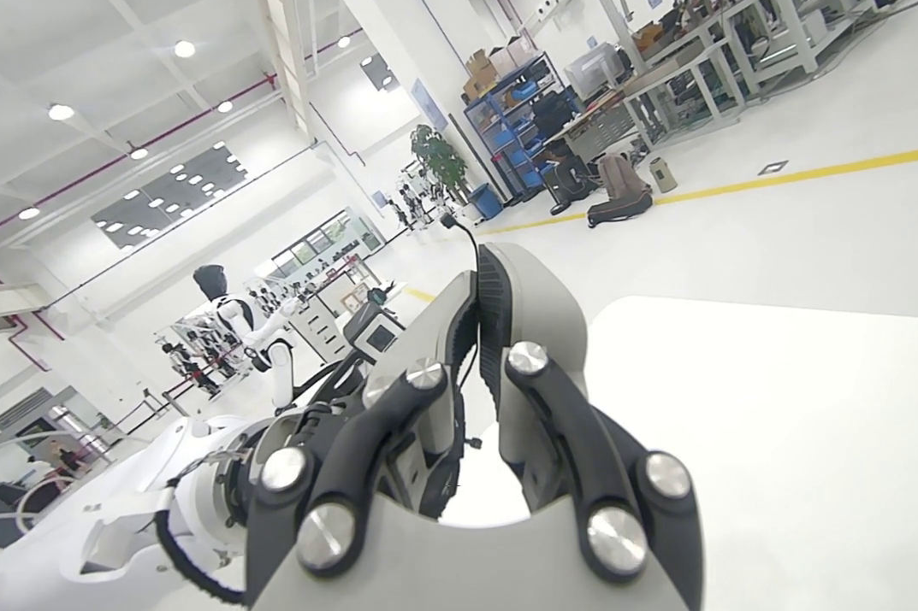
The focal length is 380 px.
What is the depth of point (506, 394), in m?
0.089
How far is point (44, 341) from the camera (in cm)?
570.5
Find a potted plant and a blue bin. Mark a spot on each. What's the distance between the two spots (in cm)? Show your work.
Potted plant: at (432, 150), depth ≈ 578.4 cm
Blue bin: at (482, 197), depth ≈ 569.5 cm
Gap in the image plane ≈ 105.1 cm
Depth gap = 578.4 - 569.5 = 8.9 cm
Total distance = sqrt(gap in the image plane^2 + depth gap^2) = sqrt(105.1^2 + 8.9^2) = 105.5 cm
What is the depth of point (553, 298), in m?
0.105
